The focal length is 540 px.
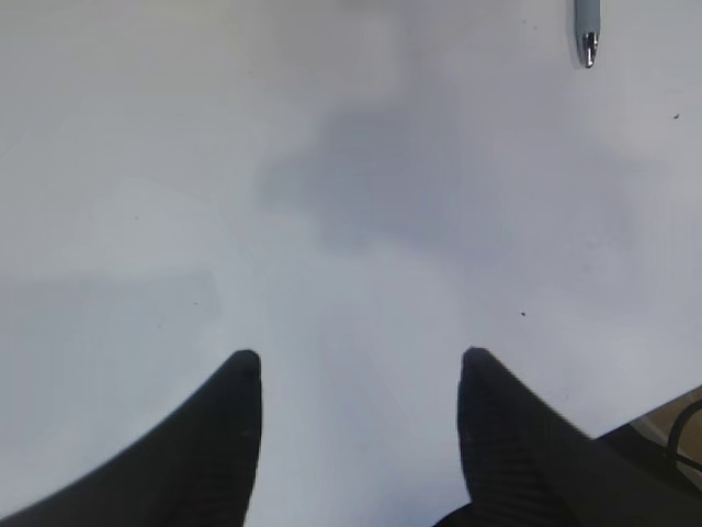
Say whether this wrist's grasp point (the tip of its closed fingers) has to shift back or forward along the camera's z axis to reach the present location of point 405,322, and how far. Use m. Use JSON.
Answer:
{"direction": "forward", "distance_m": 0.121}

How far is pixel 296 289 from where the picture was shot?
237 mm

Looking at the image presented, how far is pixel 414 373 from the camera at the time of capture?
9.45 inches

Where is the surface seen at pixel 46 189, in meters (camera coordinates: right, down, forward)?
(-0.127, -0.023, 0.228)

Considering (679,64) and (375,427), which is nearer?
(375,427)

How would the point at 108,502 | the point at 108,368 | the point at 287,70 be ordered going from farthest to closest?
the point at 287,70
the point at 108,368
the point at 108,502

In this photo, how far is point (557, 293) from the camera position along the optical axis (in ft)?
0.827

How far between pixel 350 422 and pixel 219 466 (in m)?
0.153

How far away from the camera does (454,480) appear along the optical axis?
9.36 inches

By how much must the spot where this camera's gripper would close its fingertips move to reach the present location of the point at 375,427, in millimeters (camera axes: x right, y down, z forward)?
(8, 48, 115)

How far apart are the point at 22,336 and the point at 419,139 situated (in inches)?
7.42

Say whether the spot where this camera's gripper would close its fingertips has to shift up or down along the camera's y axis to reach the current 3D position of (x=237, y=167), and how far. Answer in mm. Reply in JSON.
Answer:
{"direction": "up", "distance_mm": 66}

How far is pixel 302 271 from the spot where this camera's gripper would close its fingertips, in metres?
0.122

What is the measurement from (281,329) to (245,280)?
0.027 metres

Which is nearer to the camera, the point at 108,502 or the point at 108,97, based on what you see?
the point at 108,502

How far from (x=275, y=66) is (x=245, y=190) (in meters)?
0.058

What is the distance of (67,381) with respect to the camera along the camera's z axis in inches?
8.74

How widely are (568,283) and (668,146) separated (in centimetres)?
8.6

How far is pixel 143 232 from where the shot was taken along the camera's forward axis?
0.759 ft

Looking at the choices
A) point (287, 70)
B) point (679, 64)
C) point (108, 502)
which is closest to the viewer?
point (108, 502)

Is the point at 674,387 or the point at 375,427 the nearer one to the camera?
the point at 375,427

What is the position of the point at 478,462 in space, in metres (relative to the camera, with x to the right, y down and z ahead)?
(0.025, 0.042, 0.104)

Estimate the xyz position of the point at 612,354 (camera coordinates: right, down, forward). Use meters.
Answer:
(0.122, 0.050, 0.253)

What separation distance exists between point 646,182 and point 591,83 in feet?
0.179

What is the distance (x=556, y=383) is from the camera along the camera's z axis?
248mm

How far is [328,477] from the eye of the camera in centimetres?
23.1

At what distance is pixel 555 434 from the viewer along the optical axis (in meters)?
0.083
